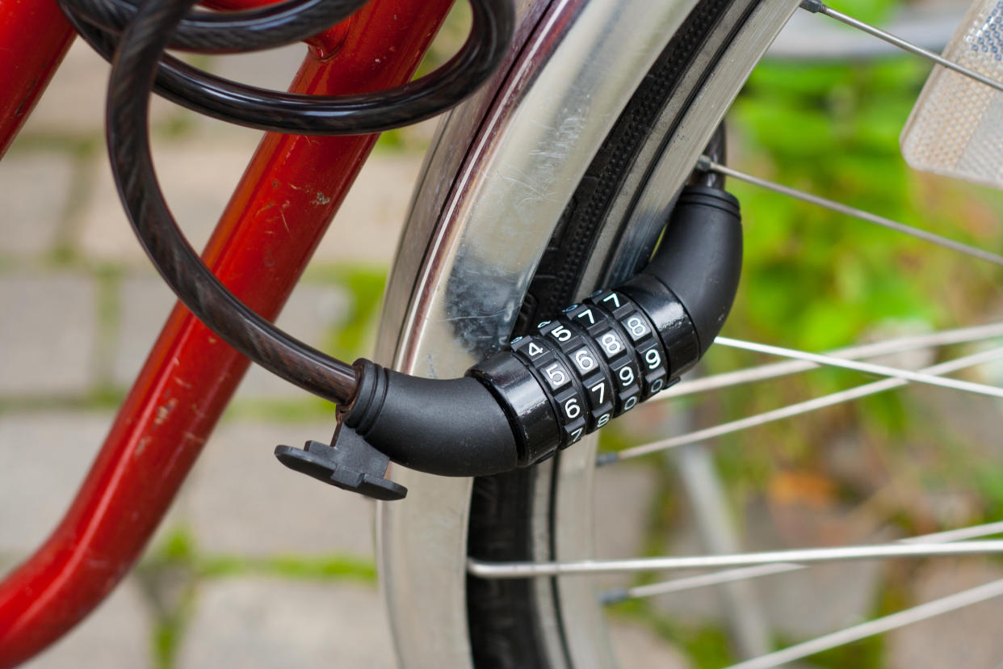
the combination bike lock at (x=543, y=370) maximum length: 11.2 cm
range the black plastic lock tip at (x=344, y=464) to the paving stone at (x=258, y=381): 62.6 cm
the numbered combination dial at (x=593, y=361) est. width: 3.1 cm
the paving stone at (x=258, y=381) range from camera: 91.7 cm
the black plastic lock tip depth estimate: 30.5 cm
